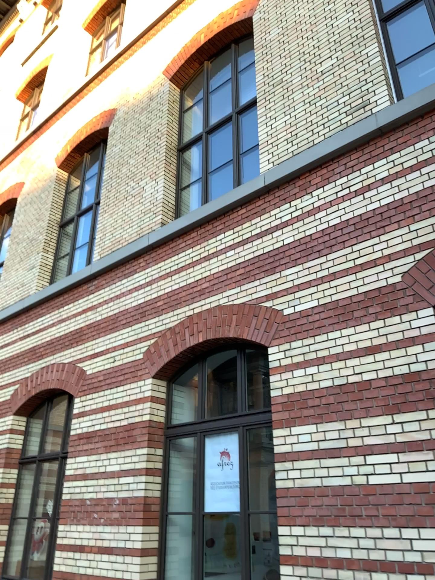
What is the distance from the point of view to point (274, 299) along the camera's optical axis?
4789 mm

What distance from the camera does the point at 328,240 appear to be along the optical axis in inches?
182

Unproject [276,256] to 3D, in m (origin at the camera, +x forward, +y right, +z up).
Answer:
(4.94, 0.61, 0.29)

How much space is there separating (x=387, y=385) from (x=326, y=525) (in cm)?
118

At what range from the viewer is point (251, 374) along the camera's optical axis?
196 inches

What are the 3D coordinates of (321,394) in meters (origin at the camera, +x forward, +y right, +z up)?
(4.11, 0.90, -0.94)

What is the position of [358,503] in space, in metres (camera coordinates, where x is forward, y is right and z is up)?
(3.61, 1.06, -1.64)

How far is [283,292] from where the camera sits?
475 cm

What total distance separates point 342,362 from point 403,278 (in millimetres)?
861

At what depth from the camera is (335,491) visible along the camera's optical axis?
12.3 feet

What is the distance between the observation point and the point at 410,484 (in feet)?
11.2

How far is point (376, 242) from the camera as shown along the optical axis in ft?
14.0

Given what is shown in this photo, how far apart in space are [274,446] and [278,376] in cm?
63

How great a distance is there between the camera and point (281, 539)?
3.99m

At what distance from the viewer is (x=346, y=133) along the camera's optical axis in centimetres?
483

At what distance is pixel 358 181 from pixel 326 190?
0.33m

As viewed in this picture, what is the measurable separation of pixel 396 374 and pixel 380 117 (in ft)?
8.06
